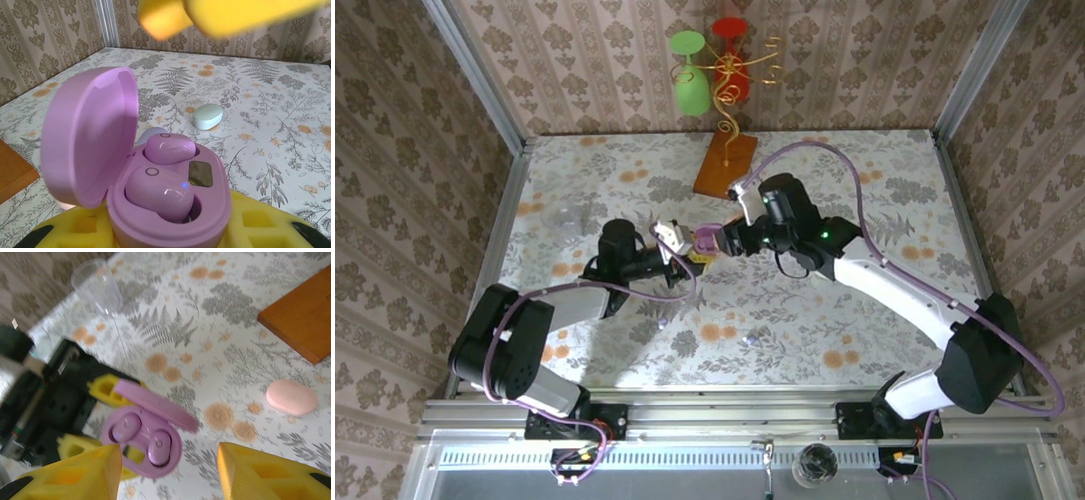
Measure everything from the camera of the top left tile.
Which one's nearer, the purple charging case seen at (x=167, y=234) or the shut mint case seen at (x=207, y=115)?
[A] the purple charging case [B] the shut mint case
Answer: A
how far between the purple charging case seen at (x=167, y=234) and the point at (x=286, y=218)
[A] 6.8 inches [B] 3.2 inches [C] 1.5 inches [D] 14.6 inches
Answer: C
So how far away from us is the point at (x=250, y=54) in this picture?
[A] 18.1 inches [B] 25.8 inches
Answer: B
